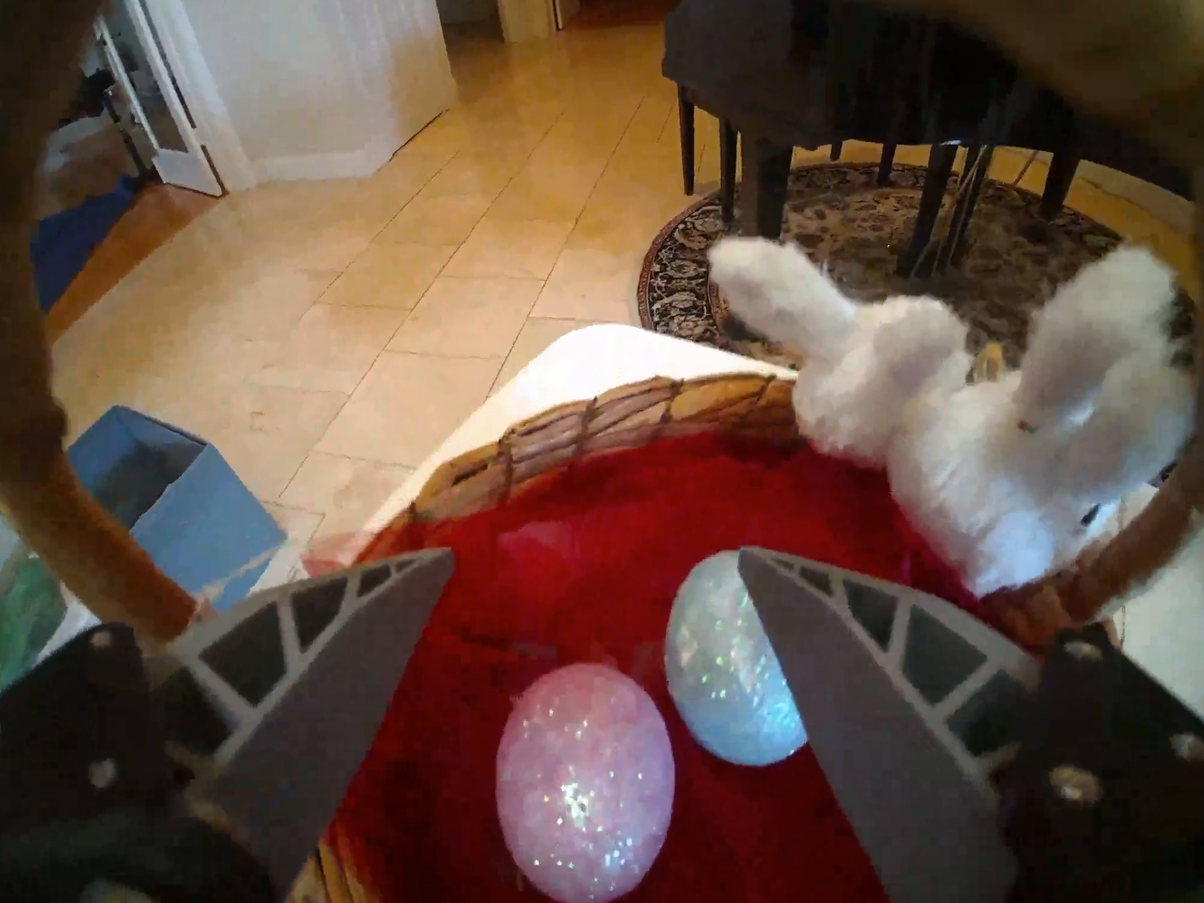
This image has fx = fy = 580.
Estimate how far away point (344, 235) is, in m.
2.313
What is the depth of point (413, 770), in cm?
14.1
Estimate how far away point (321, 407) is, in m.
1.599
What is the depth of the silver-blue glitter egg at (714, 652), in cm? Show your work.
Real size ≈ 4.7 cm
Endpoints: (687, 579), (758, 766)
Size in the image = √((758 − 687)² + (766 − 579)²) = 200 px
Depth = focal length × real size / size in the image = 580 × 4.7 / 200 = 13.6 cm
